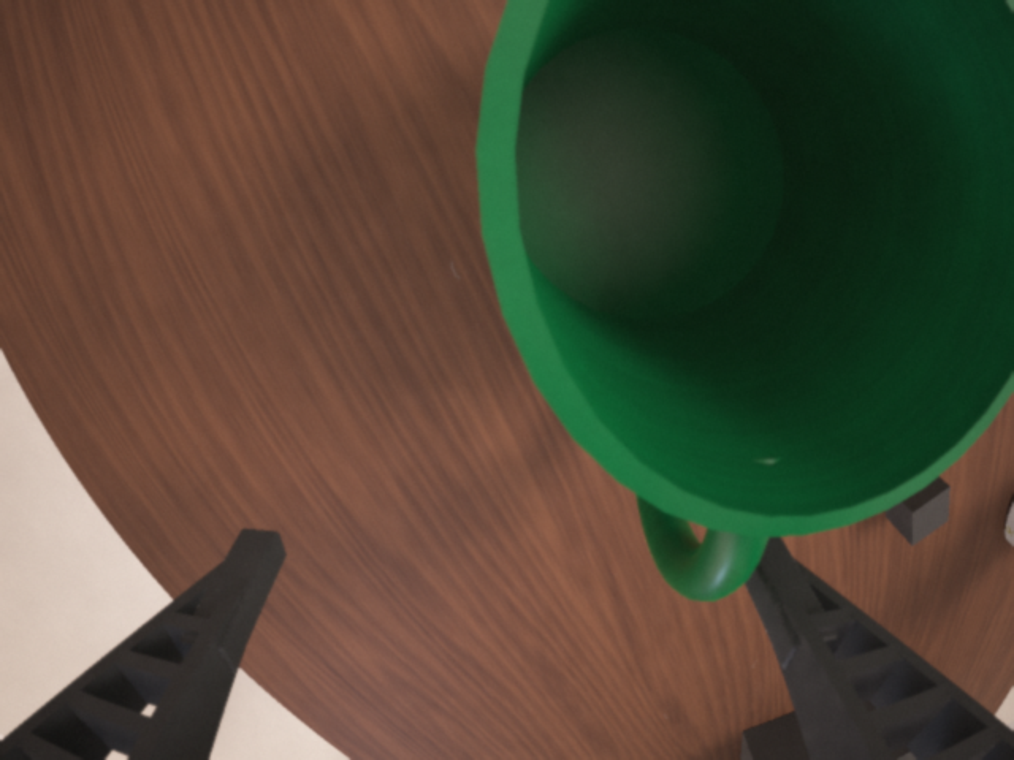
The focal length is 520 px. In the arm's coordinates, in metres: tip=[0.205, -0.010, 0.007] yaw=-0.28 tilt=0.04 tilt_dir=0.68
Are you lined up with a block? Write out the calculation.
Block: pixel (921, 512)
Going straight down, the gripper lands at: (503, 427)
Error right in the image ≈ 0.147 m
Error up in the image ≈ -0.031 m
Image right, in the arm's axes = (cos(yaw), sin(yaw)) = (cos(-0.28), sin(-0.28)) = (0.961, -0.276)
Image up, in the arm's axes = (-sin(yaw), cos(yaw)) = (0.276, 0.961)
Move = error right · image right + error up · image up = 0.147 · (0.961, -0.276) + (-0.031) · (0.276, 0.961) = (0.133, -0.070) m
Target = tip + move = (0.205, -0.010) + (0.133, -0.070) = (0.338, -0.080) m
Length of the move = √(0.133² + (-0.070)²) = 0.150 m
Lined up (within 0.02 m)? 0.150 ≥ 0.02, so no
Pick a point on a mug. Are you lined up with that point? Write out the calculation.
Mug: pixel (756, 250)
Going straight down, the gripper lands at: (503, 427)
Error right in the image ≈ 0.065 m
Error up in the image ≈ 0.051 m
Image right, in the arm's axes = (cos(yaw), sin(yaw)) = (cos(-0.28), sin(-0.28)) = (0.961, -0.276)
Image up, in the arm's axes = (-sin(yaw), cos(yaw)) = (0.276, 0.961)
Move = error right · image right + error up · image up = 0.065 · (0.961, -0.276) + 0.051 · (0.276, 0.961) = (0.077, 0.031) m
Target = tip + move = (0.205, -0.010) + (0.077, 0.031) = (0.282, 0.021) m
Length of the move = √(0.077² + 0.031²) = 0.083 m
Lined up (within 0.02 m)? 0.083 ≥ 0.02, so no
